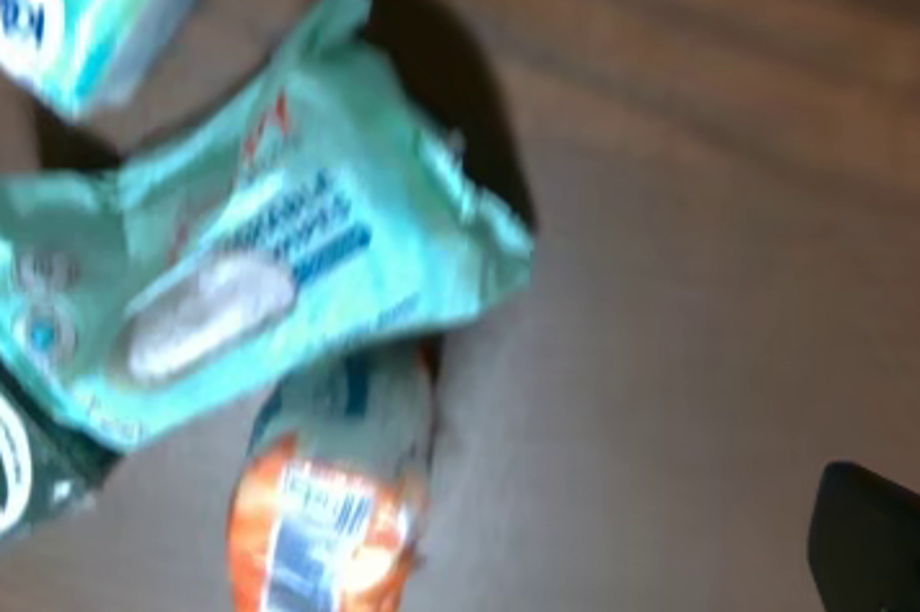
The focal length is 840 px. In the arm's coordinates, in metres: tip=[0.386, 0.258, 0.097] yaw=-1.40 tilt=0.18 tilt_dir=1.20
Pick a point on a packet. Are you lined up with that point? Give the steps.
Packet: pixel (293, 238)
Spot straight below the gripper: (417, 309)
Error right in the picture ≈ -0.024 m
Error up in the picture ≈ 0.016 m
Picture right, in the arm's axes = (cos(yaw), sin(yaw)) = (cos(-1.40), sin(-1.40)) = (0.170, -0.985)
Picture up, in the arm's axes = (-sin(yaw), cos(yaw)) = (0.985, 0.170)
Move = error right * picture right + error up * picture up = -0.024 * (0.170, -0.985) + 0.016 * (0.985, 0.170) = (0.012, 0.026) m
Target = tip + move = (0.386, 0.258) + (0.012, 0.026) = (0.398, 0.284) m
Distance to move = sqrt(0.012^2 + 0.026^2) = 0.029 m
Lined up (within 0.02 m)? 0.029 >= 0.02, so no
